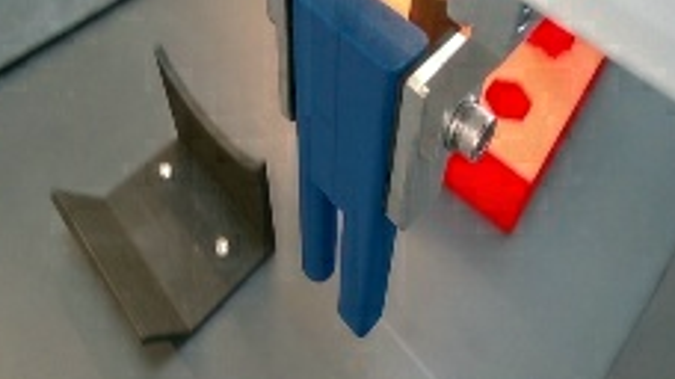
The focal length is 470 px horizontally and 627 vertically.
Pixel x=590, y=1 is 25.2 centimetres above the tabletop.
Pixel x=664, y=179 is 0.0 centimetres above the tabletop.
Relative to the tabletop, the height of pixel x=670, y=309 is 1.9 centimetres.
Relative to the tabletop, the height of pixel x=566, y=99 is 5.0 centimetres.
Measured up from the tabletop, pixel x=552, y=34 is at 6.1 centimetres.
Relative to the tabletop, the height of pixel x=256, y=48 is 0.0 centimetres.
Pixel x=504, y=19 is 23.4 centimetres above the tabletop.
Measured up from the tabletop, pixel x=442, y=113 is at 21.4 centimetres.
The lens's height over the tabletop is 29.1 centimetres.
